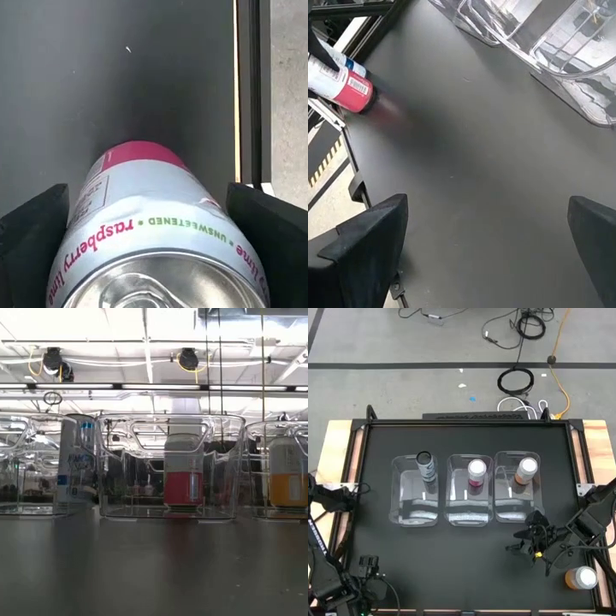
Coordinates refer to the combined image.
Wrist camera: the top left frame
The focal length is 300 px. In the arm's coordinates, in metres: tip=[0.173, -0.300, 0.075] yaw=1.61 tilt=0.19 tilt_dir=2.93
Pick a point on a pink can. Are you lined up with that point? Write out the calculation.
Pink can: pixel (141, 226)
Going straight down, the gripper lands at: (148, 198)
Error right in the image ~ -0.007 m
Error up in the image ~ 0.006 m (measured in the arm's xy plane; from this camera angle, the point appears below the landing spot)
Image right, in the arm's axes = (cos(yaw), sin(yaw)) = (cos(1.61), sin(1.61)) = (-0.039, 0.999)
Image up, in the arm's axes = (-sin(yaw), cos(yaw)) = (-0.999, -0.039)
Move = error right * image right + error up * image up = -0.007 * (-0.039, 0.999) + 0.006 * (-0.999, -0.039) = (-0.006, -0.007) m
New position = tip + move = (0.173, -0.300) + (-0.006, -0.007) = (0.167, -0.307) m
Length of the move = sqrt((-0.006)**2 + (-0.007)**2) = 0.009 m
Lined up (within 0.02 m)? 0.009 < 0.02, so yes
